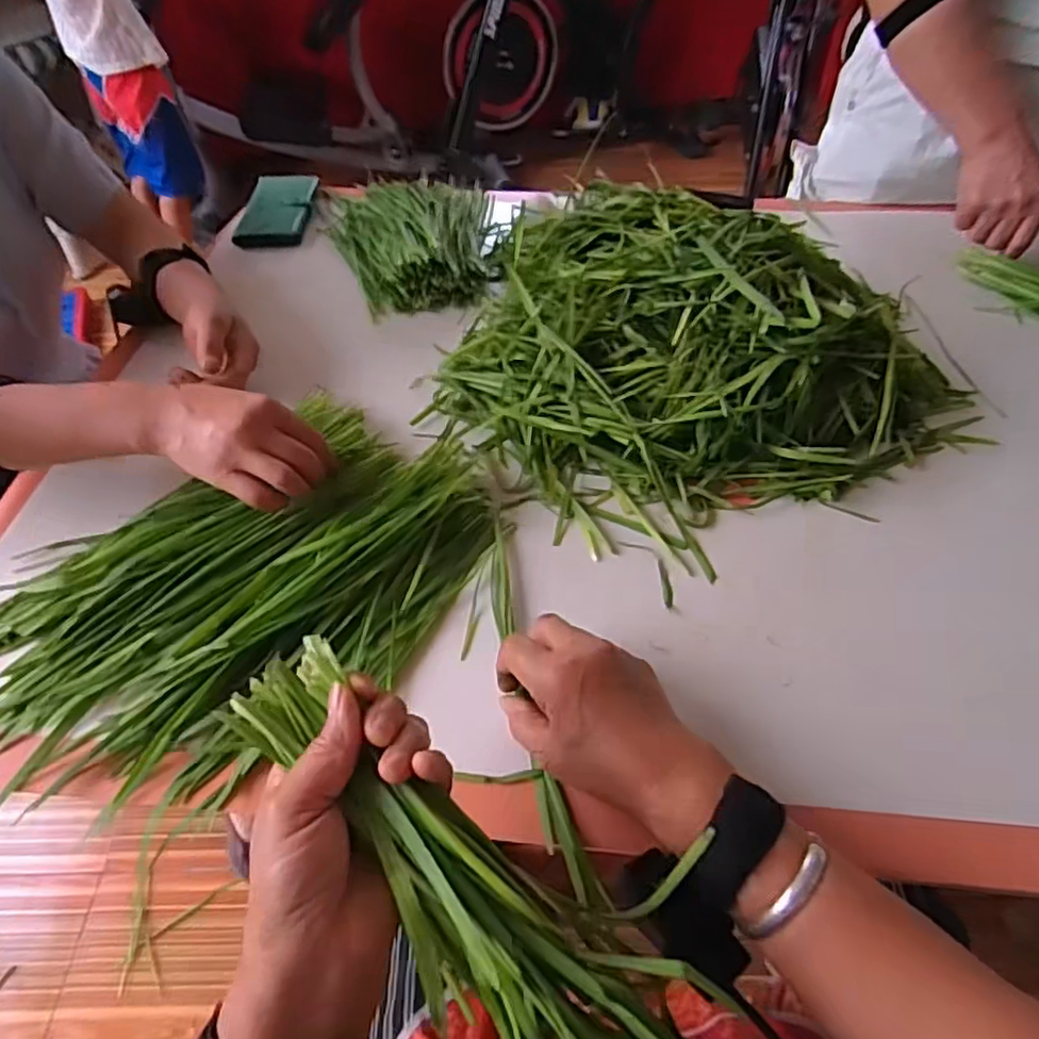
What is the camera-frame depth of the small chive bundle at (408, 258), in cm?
79.7
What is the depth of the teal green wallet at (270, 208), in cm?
85.5
